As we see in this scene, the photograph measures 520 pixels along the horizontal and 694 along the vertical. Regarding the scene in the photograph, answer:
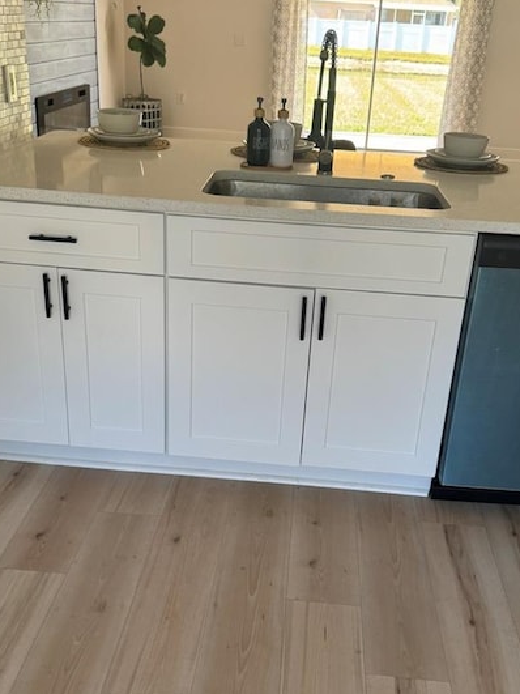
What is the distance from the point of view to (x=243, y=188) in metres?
2.47

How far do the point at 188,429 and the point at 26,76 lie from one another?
142 centimetres

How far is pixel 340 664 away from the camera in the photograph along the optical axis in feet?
5.50

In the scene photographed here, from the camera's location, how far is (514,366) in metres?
2.08

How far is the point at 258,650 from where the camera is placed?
67.0 inches

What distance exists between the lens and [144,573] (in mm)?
1941

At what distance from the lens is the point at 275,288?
2091 millimetres

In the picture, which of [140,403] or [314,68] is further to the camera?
[314,68]

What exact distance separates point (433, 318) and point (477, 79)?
20.8ft

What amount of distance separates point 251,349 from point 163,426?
0.38 meters

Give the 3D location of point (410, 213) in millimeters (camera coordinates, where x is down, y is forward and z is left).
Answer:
(-362, 2021, -414)

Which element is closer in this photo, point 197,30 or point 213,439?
point 213,439

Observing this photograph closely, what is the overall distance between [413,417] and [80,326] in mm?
1029

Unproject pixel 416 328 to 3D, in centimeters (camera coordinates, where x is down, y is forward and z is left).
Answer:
(-5, 210, -45)

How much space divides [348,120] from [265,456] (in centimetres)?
680

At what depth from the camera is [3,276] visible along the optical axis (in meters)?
2.14

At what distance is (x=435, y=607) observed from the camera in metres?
1.87

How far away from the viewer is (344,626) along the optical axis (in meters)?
1.79

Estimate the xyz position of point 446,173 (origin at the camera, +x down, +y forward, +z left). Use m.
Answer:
(-0.61, 2.62, -0.66)

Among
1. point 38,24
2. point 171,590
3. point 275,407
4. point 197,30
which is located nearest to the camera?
point 171,590

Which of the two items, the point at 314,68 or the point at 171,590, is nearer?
the point at 171,590

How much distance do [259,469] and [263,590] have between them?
0.54 metres

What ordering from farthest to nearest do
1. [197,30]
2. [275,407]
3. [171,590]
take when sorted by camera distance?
1. [197,30]
2. [275,407]
3. [171,590]
